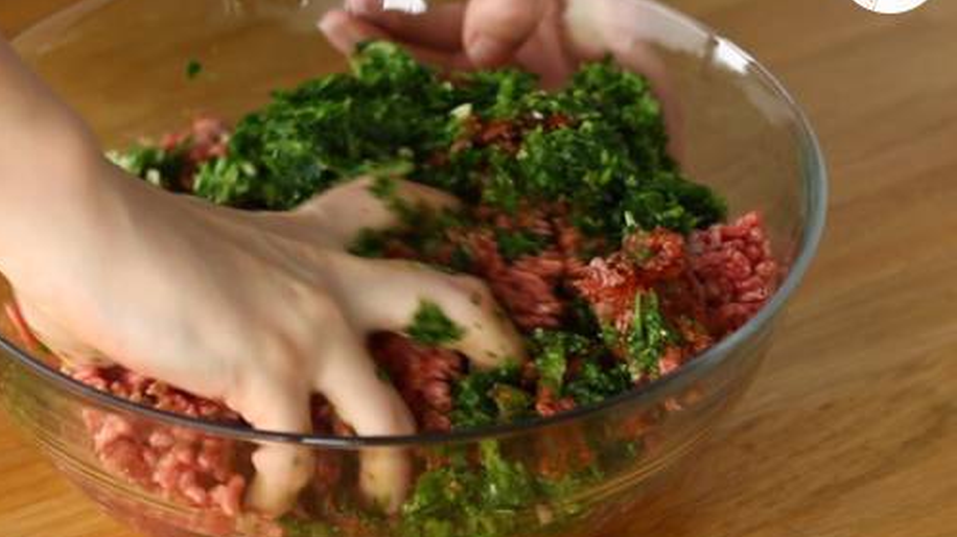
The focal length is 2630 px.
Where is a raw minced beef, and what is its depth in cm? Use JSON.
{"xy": [513, 233], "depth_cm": 78.0}
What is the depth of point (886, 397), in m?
0.811
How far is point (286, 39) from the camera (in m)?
0.925
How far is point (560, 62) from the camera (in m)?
0.888
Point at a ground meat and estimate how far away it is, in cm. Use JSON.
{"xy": [420, 371], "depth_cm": 73.3}
